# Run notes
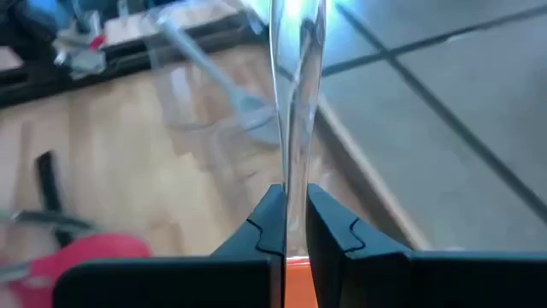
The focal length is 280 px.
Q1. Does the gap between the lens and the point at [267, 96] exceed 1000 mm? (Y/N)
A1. N

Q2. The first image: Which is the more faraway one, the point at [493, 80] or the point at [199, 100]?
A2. The point at [493, 80].

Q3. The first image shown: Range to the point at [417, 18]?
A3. Maybe 1946 mm.

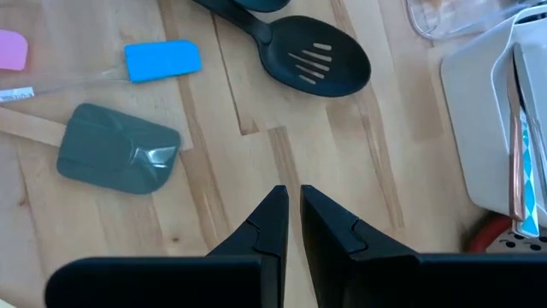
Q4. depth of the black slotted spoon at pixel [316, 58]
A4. Approximately 263 mm.

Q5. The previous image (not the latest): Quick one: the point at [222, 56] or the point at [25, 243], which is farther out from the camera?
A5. That's the point at [222, 56].

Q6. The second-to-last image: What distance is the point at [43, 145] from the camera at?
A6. Roughly 406 mm from the viewpoint.

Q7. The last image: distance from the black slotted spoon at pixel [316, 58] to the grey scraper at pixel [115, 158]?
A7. It comes to 196 mm.

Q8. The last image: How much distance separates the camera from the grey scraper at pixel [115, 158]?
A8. The camera is 222 mm from the grey scraper at pixel [115, 158].

